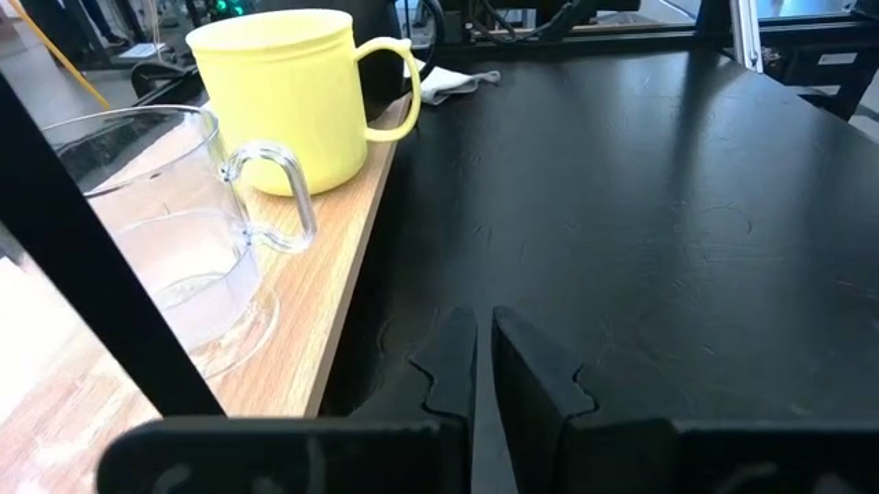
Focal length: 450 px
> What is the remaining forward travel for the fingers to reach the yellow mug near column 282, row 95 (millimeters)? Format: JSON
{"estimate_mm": 149}
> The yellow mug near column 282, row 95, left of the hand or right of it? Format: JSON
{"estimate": "left"}
